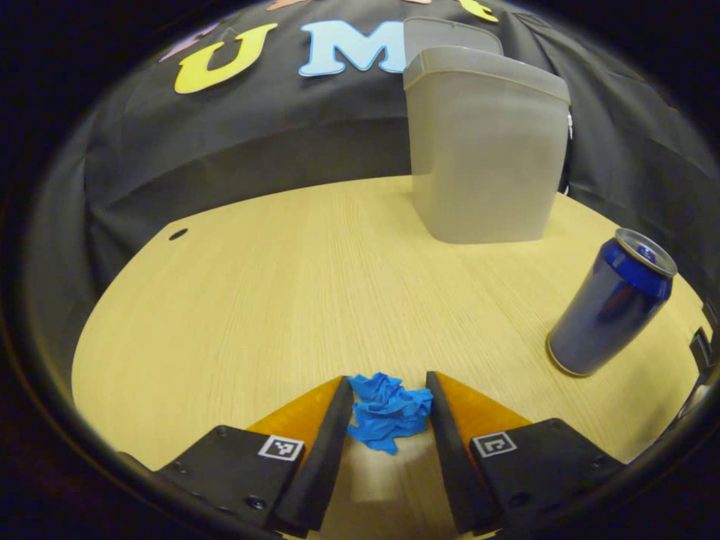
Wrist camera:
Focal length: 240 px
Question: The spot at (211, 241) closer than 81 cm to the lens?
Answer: yes

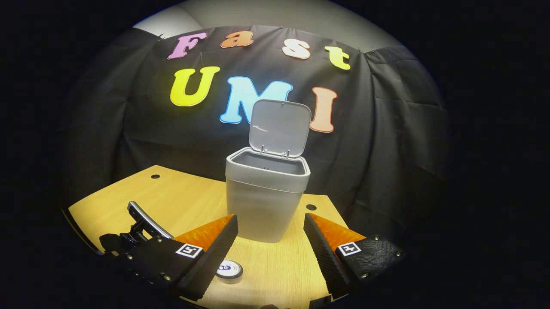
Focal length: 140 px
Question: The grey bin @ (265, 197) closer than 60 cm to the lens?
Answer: yes

